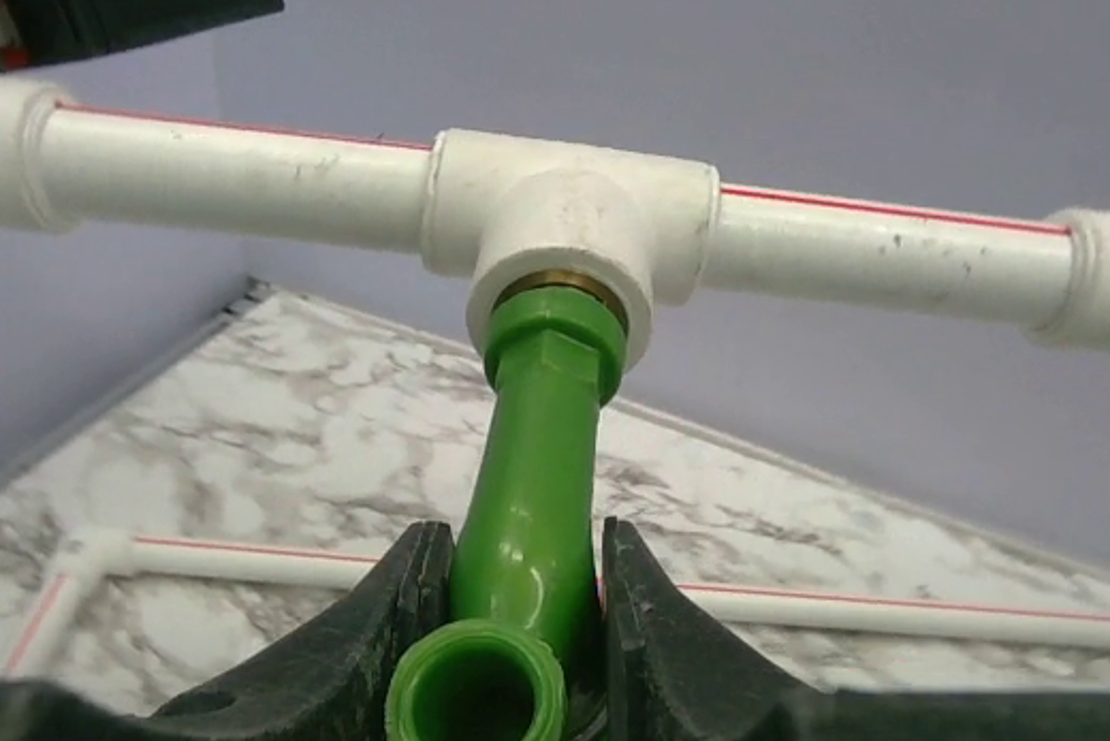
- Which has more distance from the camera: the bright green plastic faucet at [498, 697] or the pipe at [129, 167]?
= pipe
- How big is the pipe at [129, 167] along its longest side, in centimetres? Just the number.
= 8.3
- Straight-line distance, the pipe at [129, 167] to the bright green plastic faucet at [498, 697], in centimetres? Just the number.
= 14.8
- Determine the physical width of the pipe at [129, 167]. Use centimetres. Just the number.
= 2.3
